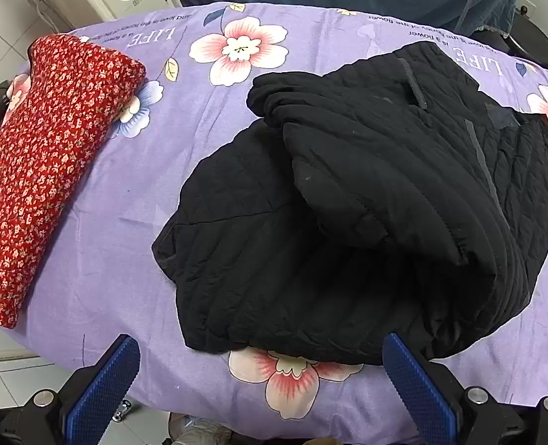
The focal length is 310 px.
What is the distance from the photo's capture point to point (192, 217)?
0.907 ft

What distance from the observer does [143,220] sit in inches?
14.85

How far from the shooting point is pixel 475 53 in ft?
1.402

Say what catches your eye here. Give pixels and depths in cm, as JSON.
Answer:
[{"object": "folded red floral garment", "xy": [34, 186], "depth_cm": 33.5}, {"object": "purple flowered bed sheet", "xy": [163, 151], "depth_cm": 40.5}, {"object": "black quilted jacket", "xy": [361, 220], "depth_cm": 12.7}]

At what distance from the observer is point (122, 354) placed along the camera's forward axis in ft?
0.296

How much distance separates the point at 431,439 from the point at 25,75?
35.87 inches

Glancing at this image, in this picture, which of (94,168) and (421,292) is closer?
(421,292)

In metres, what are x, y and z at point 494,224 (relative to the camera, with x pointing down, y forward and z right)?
(-0.001, 0.143, 0.129)

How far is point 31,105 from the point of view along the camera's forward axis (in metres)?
0.367

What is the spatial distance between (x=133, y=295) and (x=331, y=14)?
57.9cm

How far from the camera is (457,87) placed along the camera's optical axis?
0.336 metres

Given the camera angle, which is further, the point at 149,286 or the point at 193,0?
the point at 193,0

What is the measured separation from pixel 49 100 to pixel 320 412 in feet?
1.948

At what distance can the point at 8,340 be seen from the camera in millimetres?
542

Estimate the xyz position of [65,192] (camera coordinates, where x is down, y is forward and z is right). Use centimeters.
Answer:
(-5.1, 36.7, -30.3)

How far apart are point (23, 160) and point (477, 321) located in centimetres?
57.2

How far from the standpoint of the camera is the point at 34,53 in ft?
1.228

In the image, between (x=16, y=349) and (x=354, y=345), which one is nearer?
(x=354, y=345)
